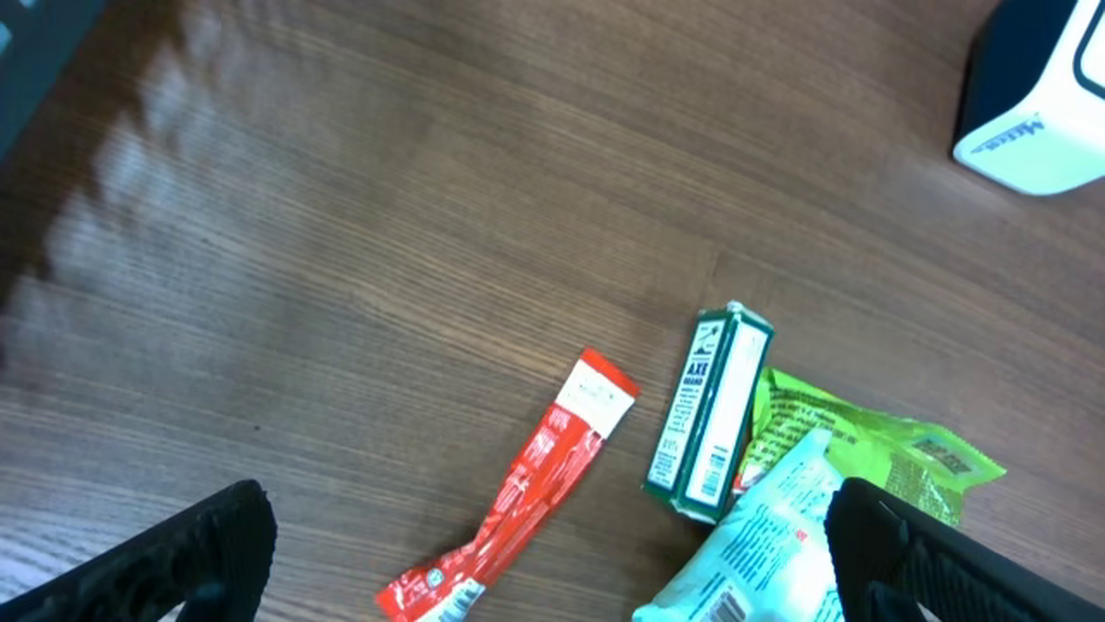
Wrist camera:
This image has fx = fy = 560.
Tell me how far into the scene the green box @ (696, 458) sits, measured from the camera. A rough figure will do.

about 25 centimetres

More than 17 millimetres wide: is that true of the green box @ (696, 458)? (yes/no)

yes

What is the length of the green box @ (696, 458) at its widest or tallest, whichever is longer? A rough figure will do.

about 10 centimetres

